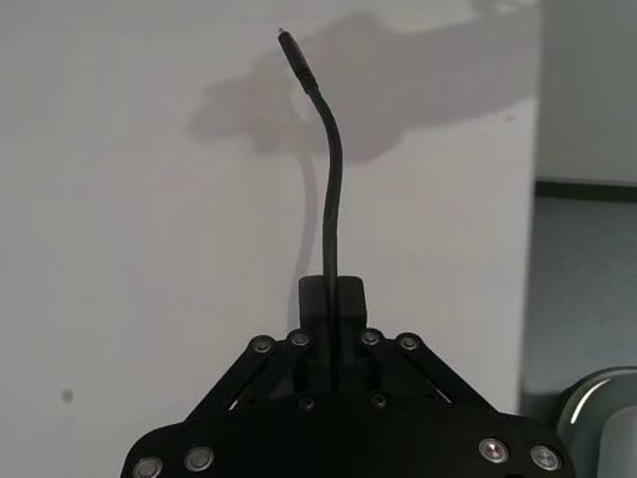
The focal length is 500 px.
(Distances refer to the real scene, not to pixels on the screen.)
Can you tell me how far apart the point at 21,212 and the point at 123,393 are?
0.147 meters

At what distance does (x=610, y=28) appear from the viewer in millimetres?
923

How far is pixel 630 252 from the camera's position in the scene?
4.283ft

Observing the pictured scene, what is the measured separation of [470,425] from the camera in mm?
107

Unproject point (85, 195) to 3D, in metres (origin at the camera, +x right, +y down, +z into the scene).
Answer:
(-0.142, -0.027, 0.301)

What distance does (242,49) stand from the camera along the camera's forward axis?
1.118 feet

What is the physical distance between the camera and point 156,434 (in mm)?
106

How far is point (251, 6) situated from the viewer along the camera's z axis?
364 millimetres

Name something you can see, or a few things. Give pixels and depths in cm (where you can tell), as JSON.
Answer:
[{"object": "cable", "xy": [335, 171]}, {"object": "grey floor", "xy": [617, 284], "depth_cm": 126.1}]

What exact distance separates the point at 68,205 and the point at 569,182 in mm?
1409

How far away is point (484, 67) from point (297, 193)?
0.128 meters

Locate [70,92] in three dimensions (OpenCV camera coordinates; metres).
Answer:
(-0.177, -0.105, 0.355)

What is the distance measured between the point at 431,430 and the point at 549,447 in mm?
25

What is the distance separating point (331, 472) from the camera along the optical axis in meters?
0.096

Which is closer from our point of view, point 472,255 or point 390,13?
point 472,255

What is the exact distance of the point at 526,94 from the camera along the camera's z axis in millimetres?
263

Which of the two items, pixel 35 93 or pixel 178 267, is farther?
pixel 35 93
